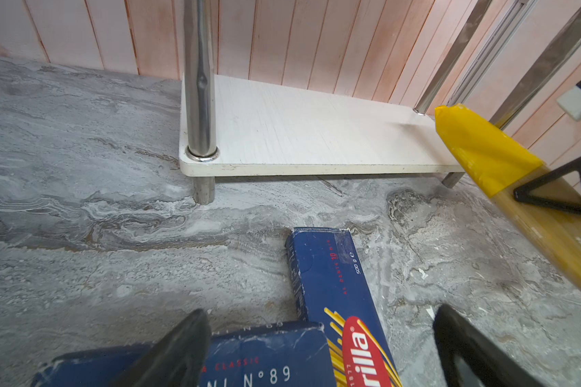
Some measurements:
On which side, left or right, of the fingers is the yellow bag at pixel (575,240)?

right

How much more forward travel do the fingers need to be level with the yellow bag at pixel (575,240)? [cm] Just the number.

13.7

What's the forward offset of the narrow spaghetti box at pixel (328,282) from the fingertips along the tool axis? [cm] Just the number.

9.1

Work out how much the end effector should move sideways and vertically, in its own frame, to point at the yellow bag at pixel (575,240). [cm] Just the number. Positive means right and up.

[28.2, -7.3]

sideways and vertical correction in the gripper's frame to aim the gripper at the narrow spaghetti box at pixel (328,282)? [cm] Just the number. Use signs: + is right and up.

[0.9, -7.8]

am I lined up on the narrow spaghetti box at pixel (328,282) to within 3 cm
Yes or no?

No

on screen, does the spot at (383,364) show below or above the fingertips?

Below

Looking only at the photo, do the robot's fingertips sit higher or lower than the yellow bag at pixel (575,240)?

Lower

